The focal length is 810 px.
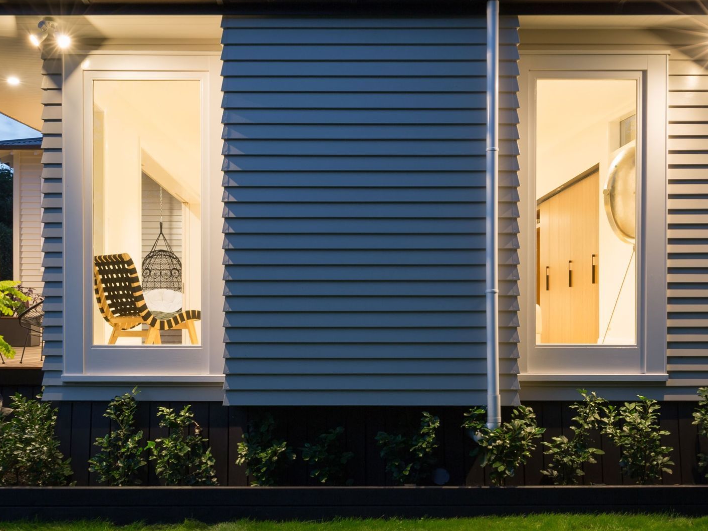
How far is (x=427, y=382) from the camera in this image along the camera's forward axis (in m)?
4.66

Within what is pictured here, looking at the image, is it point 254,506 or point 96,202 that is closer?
point 254,506

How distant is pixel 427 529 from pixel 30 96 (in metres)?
4.71

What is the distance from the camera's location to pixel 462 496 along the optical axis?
14.4 feet

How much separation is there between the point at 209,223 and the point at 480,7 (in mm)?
2023

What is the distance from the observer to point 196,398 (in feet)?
16.1

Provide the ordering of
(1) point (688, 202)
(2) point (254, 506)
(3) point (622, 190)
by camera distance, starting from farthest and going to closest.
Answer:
(3) point (622, 190)
(1) point (688, 202)
(2) point (254, 506)

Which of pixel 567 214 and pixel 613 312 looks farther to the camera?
pixel 567 214

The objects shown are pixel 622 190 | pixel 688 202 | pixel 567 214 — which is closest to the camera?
pixel 688 202

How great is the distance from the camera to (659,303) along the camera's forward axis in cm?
506

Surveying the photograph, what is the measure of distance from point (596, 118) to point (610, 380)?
9.74 feet

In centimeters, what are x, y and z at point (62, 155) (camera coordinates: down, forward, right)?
(-67, 496, -180)

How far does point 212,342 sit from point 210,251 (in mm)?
565

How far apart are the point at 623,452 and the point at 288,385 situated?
199 cm

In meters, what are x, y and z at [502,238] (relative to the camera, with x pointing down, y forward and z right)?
(-0.15, 4.78, 0.85)

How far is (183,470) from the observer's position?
457 cm

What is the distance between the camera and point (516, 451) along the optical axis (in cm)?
452

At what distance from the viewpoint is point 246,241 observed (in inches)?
185

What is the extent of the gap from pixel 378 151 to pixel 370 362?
1218 millimetres

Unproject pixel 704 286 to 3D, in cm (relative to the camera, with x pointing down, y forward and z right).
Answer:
(14, 512, 215)

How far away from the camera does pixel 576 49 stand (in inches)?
206

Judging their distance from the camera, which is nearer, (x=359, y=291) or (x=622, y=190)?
(x=359, y=291)

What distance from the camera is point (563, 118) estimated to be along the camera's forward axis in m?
7.23
